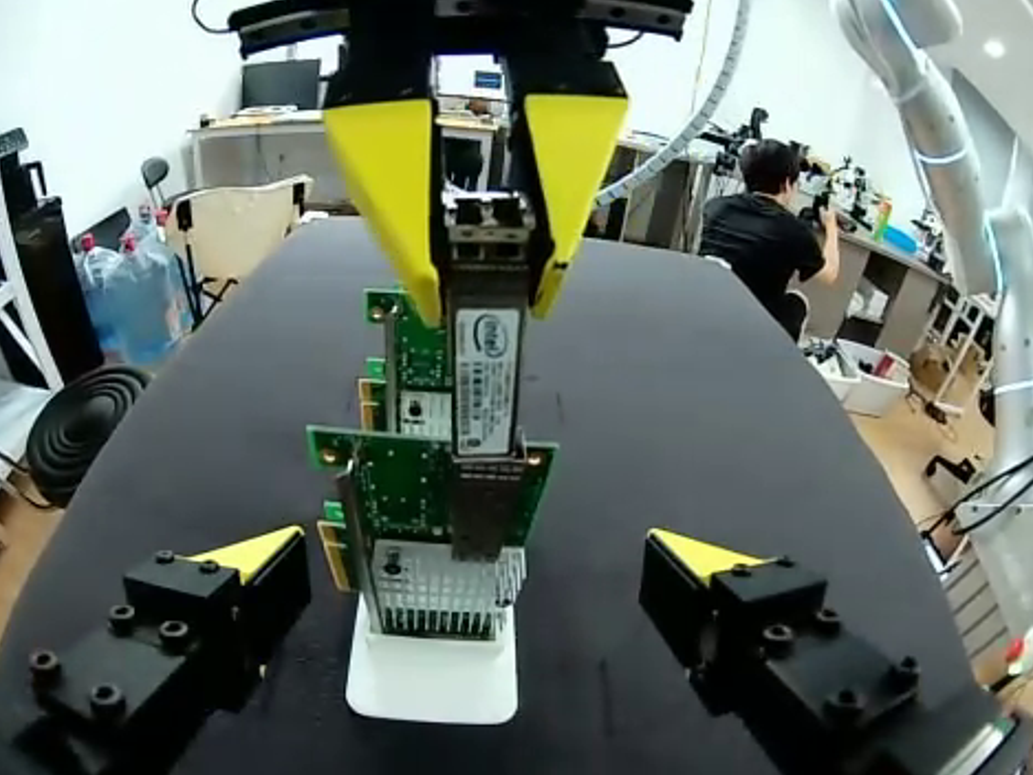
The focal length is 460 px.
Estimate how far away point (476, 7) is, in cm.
10.6
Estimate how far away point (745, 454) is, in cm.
33.0
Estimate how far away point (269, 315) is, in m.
0.43
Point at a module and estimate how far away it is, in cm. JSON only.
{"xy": [404, 520], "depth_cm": 13.5}
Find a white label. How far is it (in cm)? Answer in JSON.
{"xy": [487, 333], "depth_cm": 8.2}
